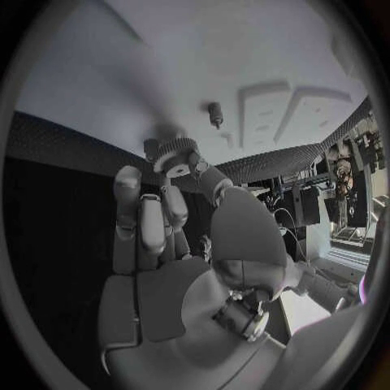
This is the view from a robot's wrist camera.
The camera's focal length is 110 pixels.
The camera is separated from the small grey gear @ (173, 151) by 0.110m.
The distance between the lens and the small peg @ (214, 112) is 0.092m.
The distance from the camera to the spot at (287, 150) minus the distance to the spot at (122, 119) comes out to 0.112m.
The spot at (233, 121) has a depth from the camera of 0.118m.
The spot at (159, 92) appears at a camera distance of 0.074m.
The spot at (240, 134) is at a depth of 0.143m.
